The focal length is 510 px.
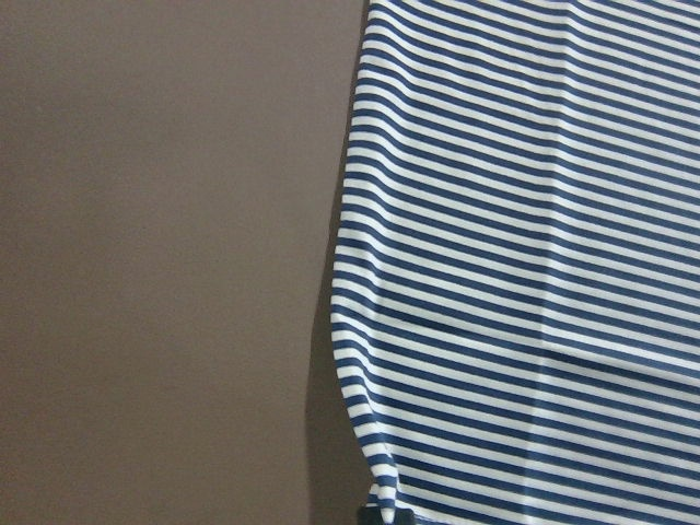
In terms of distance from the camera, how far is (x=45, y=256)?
0.591 ft

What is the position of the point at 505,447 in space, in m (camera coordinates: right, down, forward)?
(0.057, 0.066, 0.185)

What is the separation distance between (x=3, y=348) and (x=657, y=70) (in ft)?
0.910

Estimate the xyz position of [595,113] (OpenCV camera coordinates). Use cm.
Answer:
(10.2, -6.3, 21.1)

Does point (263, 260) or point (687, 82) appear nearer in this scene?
point (263, 260)

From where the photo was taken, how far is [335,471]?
0.180 meters

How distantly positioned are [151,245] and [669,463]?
20.9 cm

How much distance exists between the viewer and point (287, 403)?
0.595ft

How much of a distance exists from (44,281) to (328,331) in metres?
0.102

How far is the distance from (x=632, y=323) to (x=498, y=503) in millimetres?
86

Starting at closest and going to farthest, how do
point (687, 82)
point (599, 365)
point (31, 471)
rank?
point (31, 471), point (599, 365), point (687, 82)

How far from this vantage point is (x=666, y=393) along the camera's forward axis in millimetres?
194

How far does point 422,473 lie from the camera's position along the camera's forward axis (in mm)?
181

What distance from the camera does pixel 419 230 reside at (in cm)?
19.5

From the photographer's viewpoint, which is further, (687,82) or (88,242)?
(687,82)

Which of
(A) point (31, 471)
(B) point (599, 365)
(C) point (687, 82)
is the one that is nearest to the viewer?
(A) point (31, 471)

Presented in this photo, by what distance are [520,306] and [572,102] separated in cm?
8.9

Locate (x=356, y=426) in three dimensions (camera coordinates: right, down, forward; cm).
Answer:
(0.2, 5.5, 17.4)

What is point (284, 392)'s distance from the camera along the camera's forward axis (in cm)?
18.2

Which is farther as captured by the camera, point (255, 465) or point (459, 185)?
point (459, 185)

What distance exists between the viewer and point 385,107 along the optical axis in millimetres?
199

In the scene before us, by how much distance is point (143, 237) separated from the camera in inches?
7.26

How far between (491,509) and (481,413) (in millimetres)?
33
